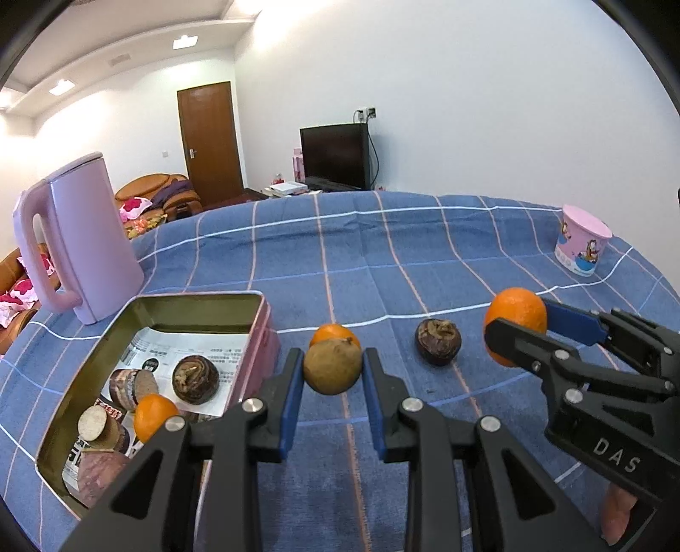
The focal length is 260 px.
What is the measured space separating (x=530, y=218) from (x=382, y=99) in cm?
136.9

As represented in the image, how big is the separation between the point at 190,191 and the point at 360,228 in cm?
329.0

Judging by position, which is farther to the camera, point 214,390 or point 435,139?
point 435,139

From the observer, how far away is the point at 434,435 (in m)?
0.06

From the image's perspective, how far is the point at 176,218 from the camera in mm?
2575

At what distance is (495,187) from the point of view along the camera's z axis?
944 millimetres

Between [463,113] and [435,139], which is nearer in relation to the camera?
[463,113]

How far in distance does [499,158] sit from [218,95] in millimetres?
4077

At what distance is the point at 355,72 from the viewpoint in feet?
4.20

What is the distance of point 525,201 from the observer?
83.6cm

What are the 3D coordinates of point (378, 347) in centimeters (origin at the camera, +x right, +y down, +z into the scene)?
(3.7, 4.5, 20.2)

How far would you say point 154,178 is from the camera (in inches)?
108.85

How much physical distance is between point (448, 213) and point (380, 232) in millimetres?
109

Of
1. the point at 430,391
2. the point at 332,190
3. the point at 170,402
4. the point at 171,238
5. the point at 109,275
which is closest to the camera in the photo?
the point at 170,402

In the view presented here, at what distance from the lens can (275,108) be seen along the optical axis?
2.29 meters

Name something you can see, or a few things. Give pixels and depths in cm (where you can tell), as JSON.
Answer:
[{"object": "dark wrinkled fruit", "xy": [437, 342], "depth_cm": 17.8}, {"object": "blue checked cloth", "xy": [382, 254], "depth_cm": 32.1}, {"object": "small orange", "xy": [334, 331]}, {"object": "brown round fruit", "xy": [332, 367], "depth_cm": 10.4}, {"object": "open tin", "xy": [266, 331], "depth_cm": 17.7}]

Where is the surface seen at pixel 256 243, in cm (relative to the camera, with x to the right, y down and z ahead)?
(-10.2, -6.3, 33.3)

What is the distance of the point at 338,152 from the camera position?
1.56 metres
